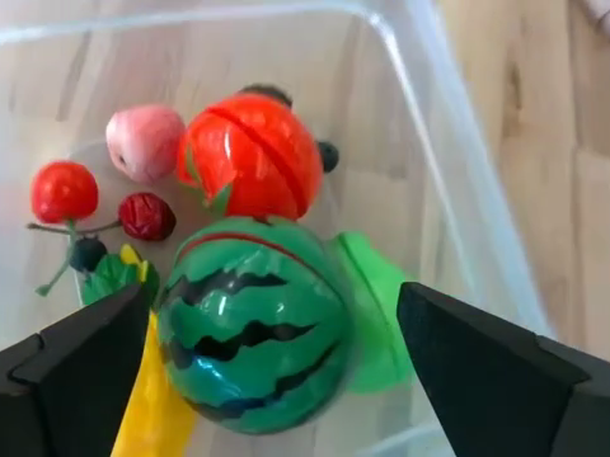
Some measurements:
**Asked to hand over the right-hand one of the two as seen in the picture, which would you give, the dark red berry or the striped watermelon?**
the striped watermelon

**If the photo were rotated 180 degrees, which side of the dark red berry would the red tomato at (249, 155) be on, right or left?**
left

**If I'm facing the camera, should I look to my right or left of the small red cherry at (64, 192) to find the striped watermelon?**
left

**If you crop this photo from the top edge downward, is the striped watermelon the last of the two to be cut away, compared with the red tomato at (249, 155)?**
yes

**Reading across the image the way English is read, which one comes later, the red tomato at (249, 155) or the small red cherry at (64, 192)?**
the red tomato

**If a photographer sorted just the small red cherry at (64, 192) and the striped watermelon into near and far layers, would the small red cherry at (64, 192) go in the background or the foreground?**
the background

